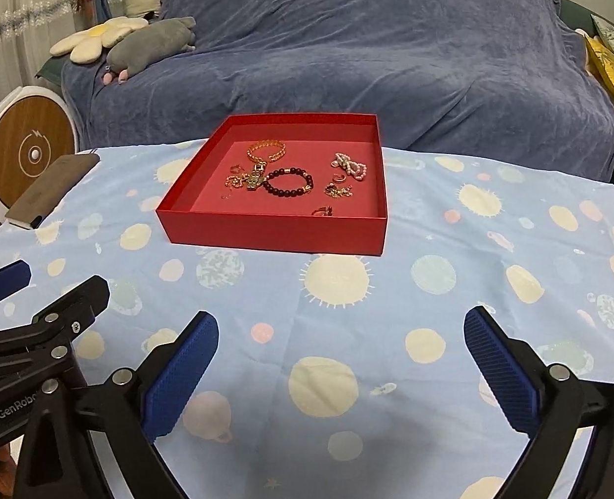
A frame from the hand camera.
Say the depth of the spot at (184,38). 102.6 centimeters
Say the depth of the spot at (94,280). 12.4 centimeters
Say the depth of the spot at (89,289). 12.1 centimeters
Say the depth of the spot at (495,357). 7.9 centimeters
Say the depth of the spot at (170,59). 97.6 centimeters
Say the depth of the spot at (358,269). 29.1 centimeters
